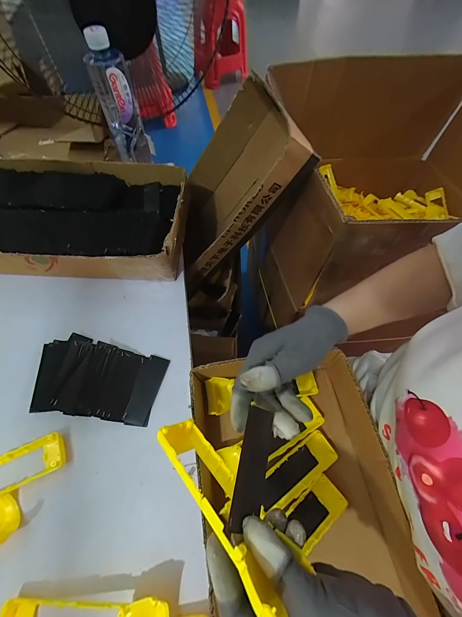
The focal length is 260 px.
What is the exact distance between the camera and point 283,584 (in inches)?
6.91

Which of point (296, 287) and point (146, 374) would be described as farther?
point (296, 287)

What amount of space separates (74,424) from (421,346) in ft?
1.360

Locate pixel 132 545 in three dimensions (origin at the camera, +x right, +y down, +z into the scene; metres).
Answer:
(-0.110, 0.265, 0.288)

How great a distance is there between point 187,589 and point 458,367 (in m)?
0.339

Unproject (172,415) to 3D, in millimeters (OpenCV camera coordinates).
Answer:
(-79, 146, 351)

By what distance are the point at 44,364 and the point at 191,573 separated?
31.3cm

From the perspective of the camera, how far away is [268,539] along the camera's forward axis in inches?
7.45

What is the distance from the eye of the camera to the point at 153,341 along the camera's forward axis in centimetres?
40.2

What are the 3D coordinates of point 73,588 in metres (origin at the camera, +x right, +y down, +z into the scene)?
(-0.165, 0.292, 0.270)

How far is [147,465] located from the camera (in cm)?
32.5

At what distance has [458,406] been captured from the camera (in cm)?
19.2

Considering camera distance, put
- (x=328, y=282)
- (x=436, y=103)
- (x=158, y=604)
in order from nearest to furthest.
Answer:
1. (x=158, y=604)
2. (x=328, y=282)
3. (x=436, y=103)

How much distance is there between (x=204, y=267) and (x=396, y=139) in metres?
0.879

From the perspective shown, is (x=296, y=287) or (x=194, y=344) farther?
(x=194, y=344)

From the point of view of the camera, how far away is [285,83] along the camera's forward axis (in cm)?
69.5

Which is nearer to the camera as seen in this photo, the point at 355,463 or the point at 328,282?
the point at 355,463

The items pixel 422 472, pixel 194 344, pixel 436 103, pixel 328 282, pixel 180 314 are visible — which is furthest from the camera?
pixel 436 103

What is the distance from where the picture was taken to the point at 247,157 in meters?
0.514

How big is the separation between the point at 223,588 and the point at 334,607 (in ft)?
0.243

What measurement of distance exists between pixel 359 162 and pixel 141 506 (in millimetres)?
1119

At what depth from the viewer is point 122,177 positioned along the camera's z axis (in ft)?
1.649

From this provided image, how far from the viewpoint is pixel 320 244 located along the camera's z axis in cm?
42.2
